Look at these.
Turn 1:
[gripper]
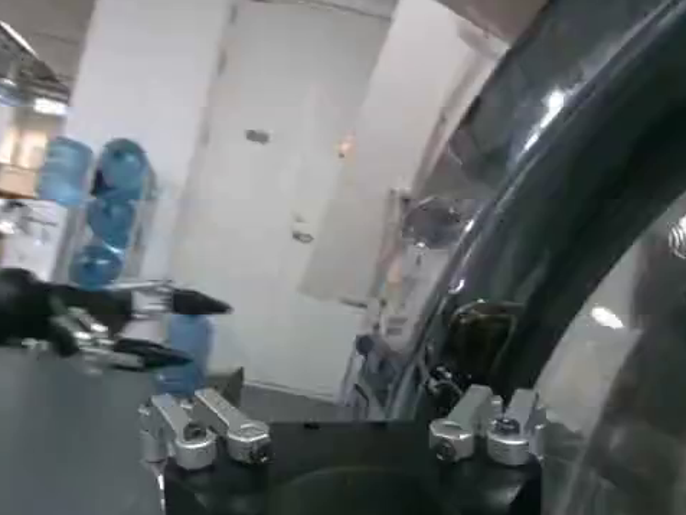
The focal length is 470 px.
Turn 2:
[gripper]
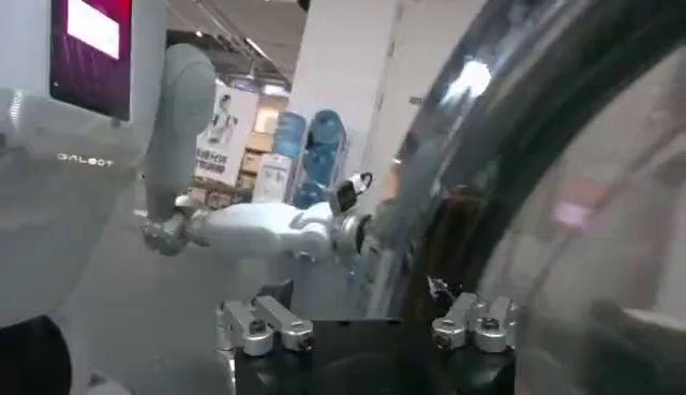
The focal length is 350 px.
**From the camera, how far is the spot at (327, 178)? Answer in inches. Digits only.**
152.2

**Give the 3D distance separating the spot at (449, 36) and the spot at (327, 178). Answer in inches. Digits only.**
79.5

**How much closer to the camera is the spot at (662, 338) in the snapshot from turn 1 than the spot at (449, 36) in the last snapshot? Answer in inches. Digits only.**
139.4

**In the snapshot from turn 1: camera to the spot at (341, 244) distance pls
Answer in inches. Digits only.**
57.5

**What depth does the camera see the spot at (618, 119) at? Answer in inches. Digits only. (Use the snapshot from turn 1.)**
7.1

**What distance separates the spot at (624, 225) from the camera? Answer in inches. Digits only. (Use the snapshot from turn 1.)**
7.9

